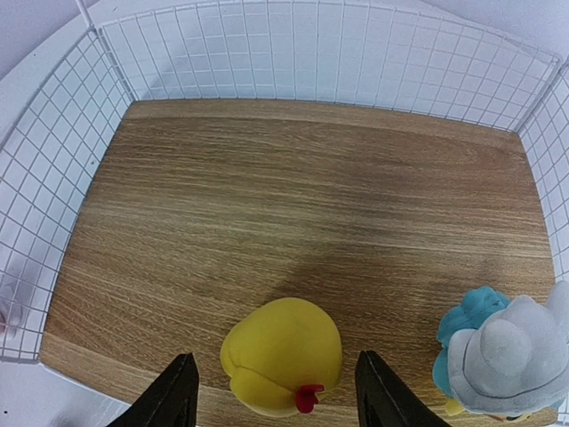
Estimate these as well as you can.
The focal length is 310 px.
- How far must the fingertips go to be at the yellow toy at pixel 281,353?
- 2.4 cm.
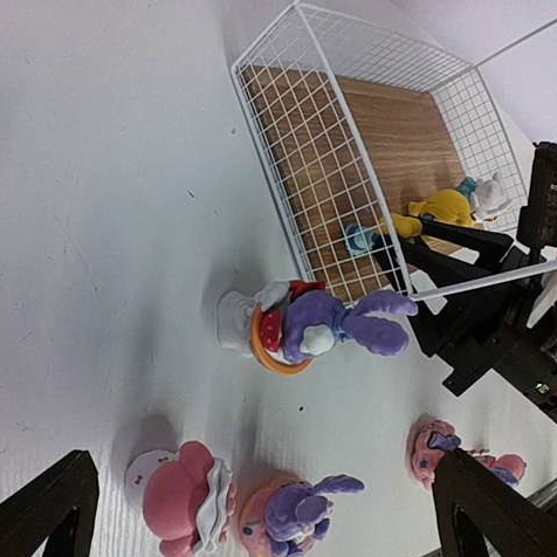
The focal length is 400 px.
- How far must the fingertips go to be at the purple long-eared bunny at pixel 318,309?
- 10.1 cm.
